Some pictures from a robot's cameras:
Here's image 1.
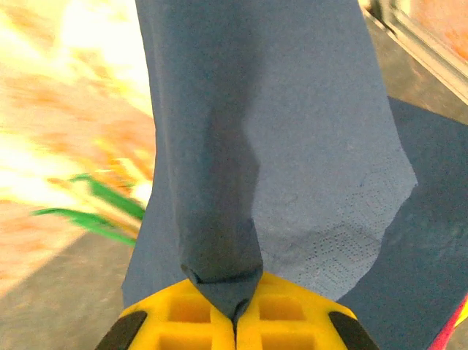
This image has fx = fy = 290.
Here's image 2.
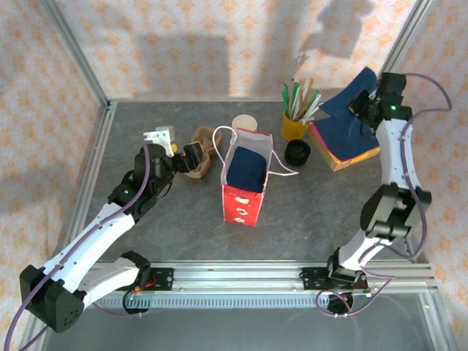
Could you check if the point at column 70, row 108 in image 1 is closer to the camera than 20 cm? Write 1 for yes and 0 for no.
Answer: 0
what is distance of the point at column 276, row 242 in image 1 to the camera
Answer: 13.7 cm
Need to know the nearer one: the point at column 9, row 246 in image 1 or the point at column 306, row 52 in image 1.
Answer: The point at column 306, row 52 in image 1
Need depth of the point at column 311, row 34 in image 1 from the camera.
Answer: 13.1 cm
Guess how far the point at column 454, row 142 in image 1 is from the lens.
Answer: 24.4 cm
